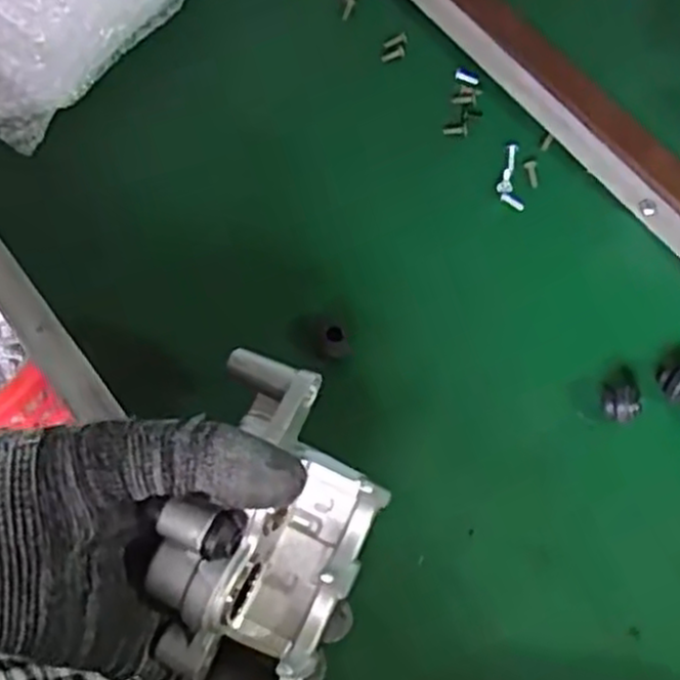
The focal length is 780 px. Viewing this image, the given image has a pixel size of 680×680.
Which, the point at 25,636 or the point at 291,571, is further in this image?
the point at 291,571

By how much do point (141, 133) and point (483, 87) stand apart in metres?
0.18

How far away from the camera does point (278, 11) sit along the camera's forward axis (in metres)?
0.44

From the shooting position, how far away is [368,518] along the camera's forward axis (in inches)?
10.94

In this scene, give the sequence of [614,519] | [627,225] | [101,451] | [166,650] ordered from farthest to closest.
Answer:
[627,225] > [614,519] > [166,650] > [101,451]

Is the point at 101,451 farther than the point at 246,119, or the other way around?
the point at 246,119

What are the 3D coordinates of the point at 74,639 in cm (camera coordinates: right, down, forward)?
(-8.6, 9.7, 25.8)

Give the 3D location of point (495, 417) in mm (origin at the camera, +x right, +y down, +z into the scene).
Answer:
(69, 35, 347)

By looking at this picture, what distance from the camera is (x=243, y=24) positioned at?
1.462ft

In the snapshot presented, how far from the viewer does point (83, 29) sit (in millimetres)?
370

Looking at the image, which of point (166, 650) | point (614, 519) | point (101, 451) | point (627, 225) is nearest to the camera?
point (101, 451)

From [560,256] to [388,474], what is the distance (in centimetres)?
13.9

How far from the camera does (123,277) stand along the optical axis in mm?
369

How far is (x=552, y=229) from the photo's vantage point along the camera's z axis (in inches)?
15.19

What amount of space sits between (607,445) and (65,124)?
30.8 cm

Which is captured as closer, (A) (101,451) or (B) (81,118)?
(A) (101,451)

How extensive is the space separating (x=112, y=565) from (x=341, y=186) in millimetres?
216

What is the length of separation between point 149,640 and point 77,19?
0.27 metres

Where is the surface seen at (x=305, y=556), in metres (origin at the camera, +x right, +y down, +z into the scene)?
(-0.012, 0.080, 0.288)

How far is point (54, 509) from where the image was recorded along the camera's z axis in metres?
0.23

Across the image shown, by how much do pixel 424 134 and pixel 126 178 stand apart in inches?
5.97

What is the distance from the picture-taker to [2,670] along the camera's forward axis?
10.15 inches

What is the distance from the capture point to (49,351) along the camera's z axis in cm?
36.6
